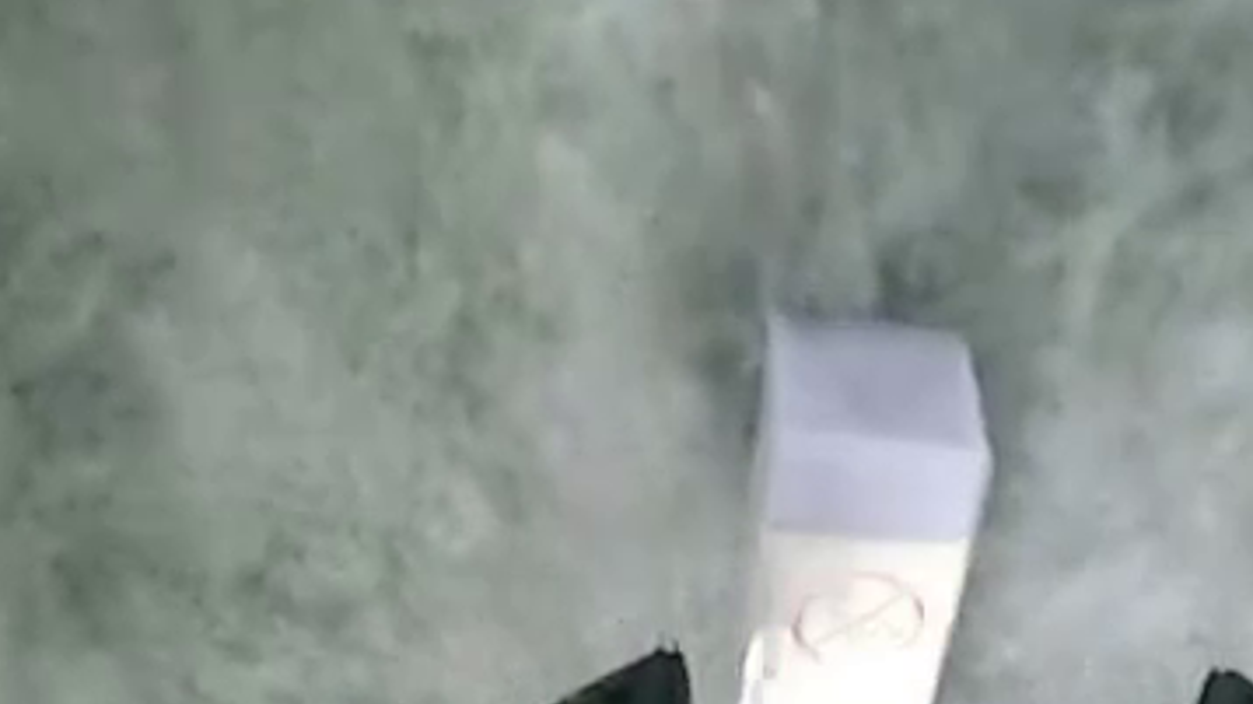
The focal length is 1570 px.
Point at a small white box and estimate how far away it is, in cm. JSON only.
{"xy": [845, 667], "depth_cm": 11.8}
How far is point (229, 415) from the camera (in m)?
0.126
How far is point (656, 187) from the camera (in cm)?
11.5
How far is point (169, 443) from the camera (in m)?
0.128
